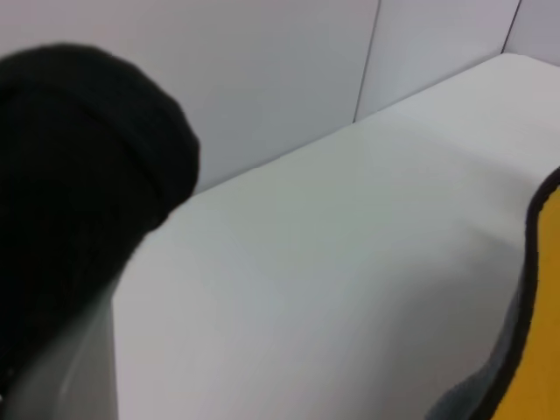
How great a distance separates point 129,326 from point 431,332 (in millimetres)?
199

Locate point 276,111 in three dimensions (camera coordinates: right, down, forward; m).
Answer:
(0.002, -0.092, 0.483)

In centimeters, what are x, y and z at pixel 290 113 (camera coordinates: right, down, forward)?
(1.6, -9.4, 50.2)

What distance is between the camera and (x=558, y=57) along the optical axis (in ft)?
2.604

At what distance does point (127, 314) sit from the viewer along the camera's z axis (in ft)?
1.141

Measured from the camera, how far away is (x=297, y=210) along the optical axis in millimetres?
457

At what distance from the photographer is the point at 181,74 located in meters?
0.379

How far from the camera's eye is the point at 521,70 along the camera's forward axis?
2.565 feet

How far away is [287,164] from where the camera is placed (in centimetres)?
51.7

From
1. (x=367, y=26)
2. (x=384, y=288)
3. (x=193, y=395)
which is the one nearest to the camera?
(x=193, y=395)

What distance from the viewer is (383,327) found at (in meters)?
0.360

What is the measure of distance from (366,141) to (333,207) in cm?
13.4

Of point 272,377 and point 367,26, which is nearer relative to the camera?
point 272,377

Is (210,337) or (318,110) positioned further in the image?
(318,110)

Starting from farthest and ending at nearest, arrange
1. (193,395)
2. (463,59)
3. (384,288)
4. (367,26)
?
(463,59) → (367,26) → (384,288) → (193,395)

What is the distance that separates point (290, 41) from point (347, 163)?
13.7 centimetres

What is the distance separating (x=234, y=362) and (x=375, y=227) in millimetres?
183

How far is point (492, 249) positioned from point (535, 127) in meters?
0.268

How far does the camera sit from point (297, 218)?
17.65 inches

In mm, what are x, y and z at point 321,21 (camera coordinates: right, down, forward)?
(41, -167, 468)

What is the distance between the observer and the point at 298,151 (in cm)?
53.7

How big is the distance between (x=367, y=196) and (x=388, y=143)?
4.35 inches

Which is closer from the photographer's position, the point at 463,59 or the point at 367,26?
the point at 367,26
